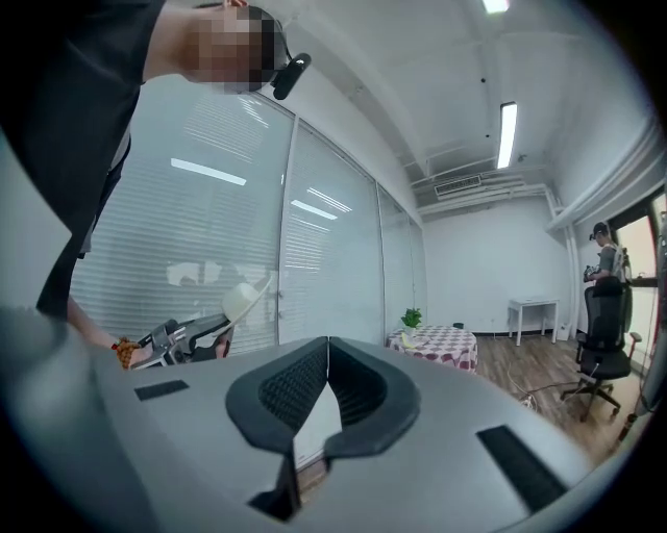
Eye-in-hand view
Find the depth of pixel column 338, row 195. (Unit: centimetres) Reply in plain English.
Its depth is about 110.8 centimetres.

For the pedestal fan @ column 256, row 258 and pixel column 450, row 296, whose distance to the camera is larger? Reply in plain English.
This image doesn't seem to have a pedestal fan in it.

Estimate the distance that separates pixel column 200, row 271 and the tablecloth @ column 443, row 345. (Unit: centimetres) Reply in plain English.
It's about 156.2 centimetres.

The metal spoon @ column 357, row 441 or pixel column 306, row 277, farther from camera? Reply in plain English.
I don't see the metal spoon anywhere in the frame.

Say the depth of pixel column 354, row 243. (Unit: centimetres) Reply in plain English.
Roughly 119.9 centimetres from the viewpoint.

